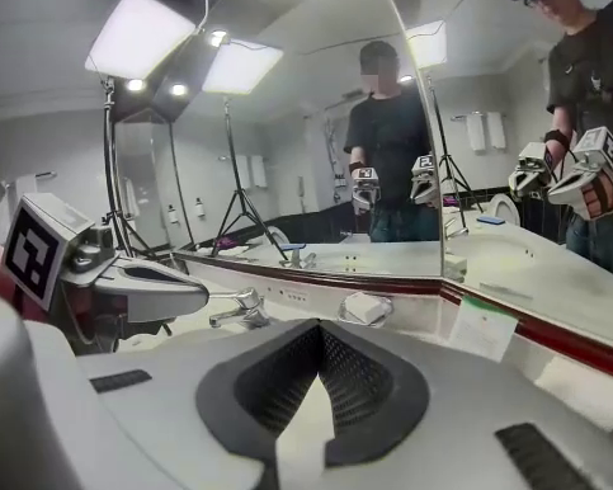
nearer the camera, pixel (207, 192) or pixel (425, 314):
Pixel (425, 314).
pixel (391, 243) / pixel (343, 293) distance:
2.1 feet.
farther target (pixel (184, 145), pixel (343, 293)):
Pixel (184, 145).
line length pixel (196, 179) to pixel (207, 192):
0.5 feet.
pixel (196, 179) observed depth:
5.0 feet.
